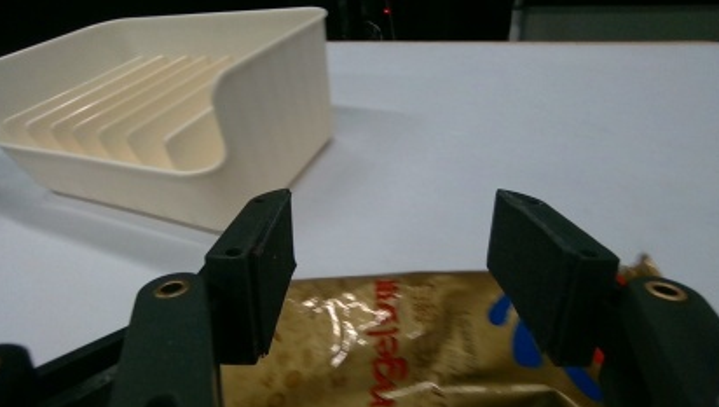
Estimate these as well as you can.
1. Which object lies further away from the lens, the packet at (383, 341) or the tray at (267, 89)?
the tray
2. Which object lies further away from the lens, pixel (362, 72) or pixel (327, 393)?
pixel (362, 72)
3. Which object lies further away from the lens, pixel (513, 313) or pixel (262, 166)?
pixel (262, 166)
4. Which object lies further away from the lens, pixel (442, 371) or pixel (424, 240)?
pixel (424, 240)
5. Depth to pixel (405, 304), please. No need to be exact.
6in
6. How far is the tray at (267, 89) to the packet at (383, 341)? No need to be exact.
6in
